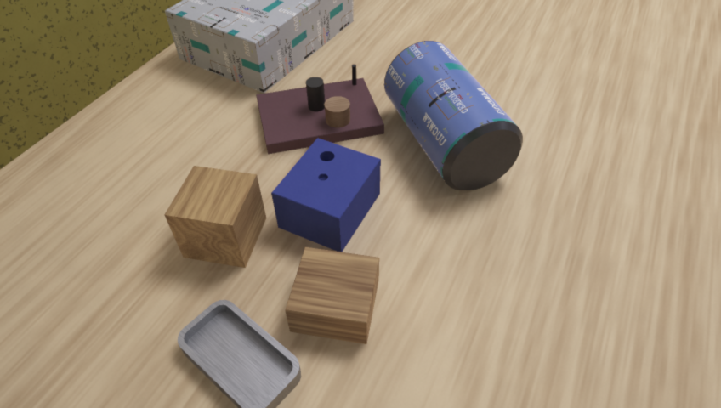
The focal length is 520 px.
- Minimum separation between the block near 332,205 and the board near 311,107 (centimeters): 3
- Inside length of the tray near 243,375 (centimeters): 7
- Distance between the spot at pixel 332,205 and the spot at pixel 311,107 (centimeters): 14
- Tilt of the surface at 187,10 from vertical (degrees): 90
